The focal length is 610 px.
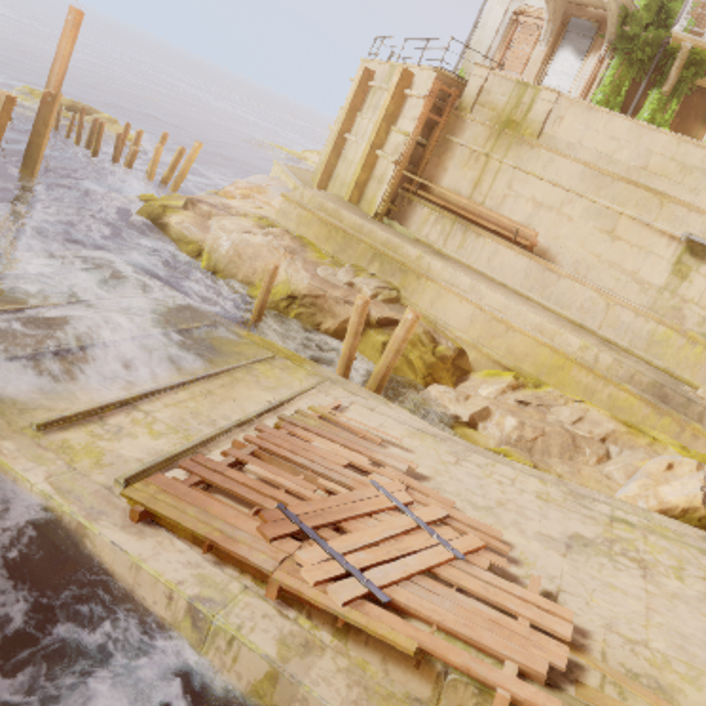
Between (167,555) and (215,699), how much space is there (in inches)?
59.3

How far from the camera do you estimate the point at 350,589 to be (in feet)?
22.4

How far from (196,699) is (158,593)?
44.2 inches

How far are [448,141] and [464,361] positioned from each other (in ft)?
23.6

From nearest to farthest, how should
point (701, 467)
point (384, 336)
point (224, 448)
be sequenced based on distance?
point (224, 448) < point (701, 467) < point (384, 336)

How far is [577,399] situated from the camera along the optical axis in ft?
46.7

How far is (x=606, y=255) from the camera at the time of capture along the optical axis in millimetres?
15963

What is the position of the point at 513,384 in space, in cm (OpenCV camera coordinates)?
(402, 71, 1495)

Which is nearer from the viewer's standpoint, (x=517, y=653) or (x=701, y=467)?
(x=517, y=653)

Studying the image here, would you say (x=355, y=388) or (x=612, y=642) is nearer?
(x=612, y=642)

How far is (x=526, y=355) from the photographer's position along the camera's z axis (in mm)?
15354

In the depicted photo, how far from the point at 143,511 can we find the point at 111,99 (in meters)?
50.7

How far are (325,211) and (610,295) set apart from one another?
8.78 meters

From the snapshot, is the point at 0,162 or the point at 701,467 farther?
the point at 0,162

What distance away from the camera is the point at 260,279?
57.0 ft

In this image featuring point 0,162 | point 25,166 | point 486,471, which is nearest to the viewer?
point 486,471

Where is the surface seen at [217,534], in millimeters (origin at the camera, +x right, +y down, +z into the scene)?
(-1502, 2006, 7347)

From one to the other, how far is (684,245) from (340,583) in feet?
42.3

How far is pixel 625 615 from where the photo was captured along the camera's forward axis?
7.95m

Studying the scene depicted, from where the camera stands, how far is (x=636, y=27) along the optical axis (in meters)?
18.5

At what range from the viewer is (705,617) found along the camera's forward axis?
324 inches

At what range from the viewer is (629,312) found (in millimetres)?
15573

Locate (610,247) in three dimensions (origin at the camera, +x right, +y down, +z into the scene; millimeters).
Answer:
(7074, -2914, 15885)
